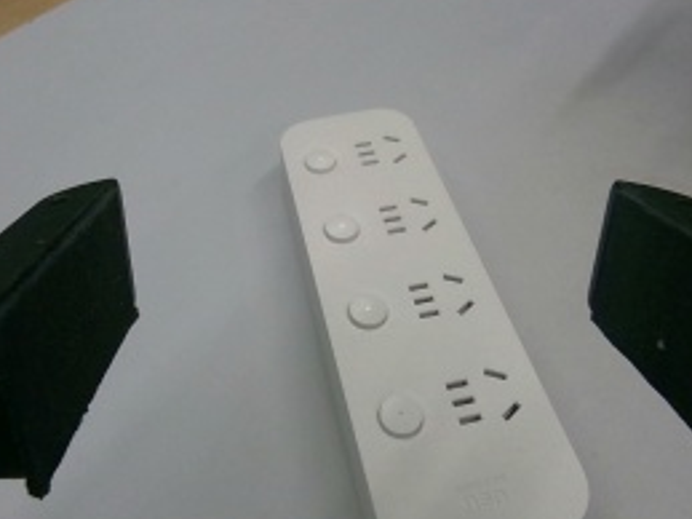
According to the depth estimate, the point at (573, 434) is 9 inches from the camera.
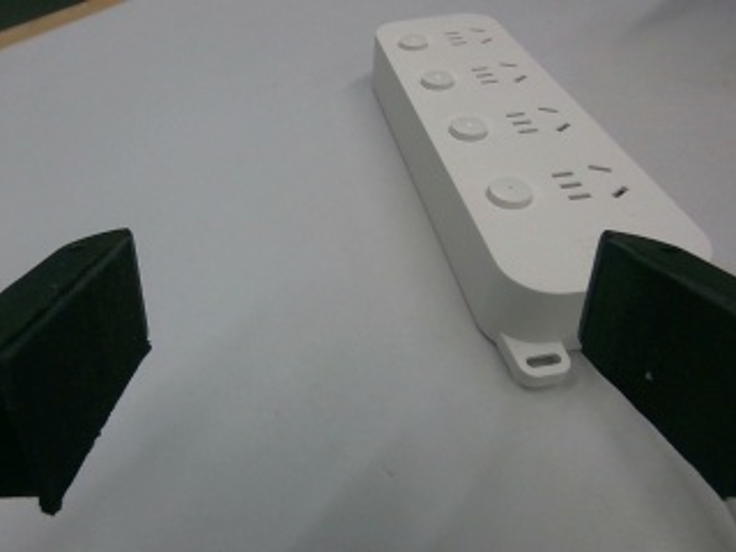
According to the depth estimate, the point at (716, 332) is 3 inches from the camera.
